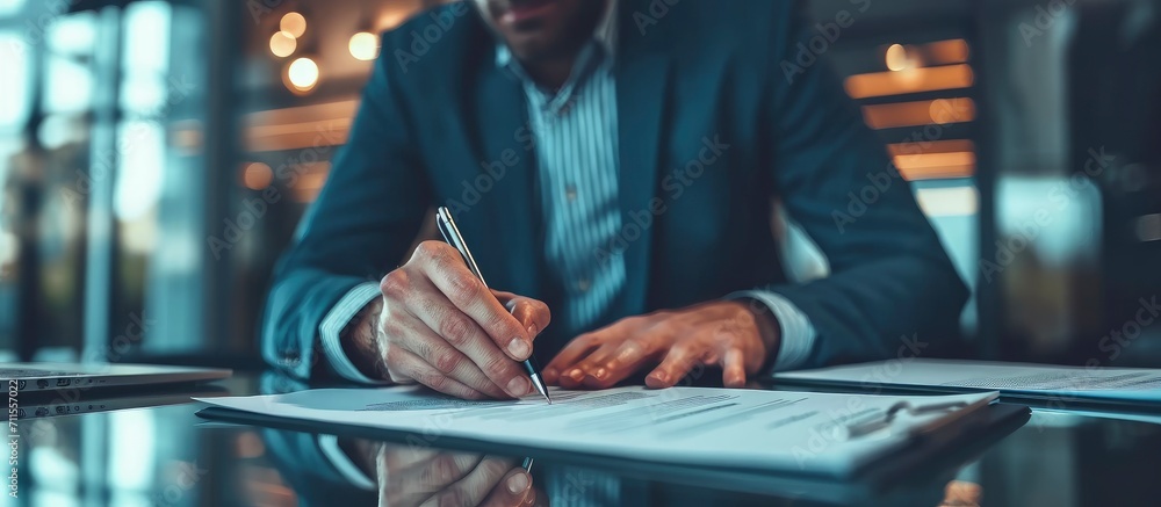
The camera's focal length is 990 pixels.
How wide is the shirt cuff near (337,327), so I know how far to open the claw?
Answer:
Roughly 5.6 cm.
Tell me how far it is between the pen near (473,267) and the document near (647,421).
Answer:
Roughly 13.8 cm in a straight line.
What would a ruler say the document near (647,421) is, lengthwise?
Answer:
My estimate is 28.6 cm.
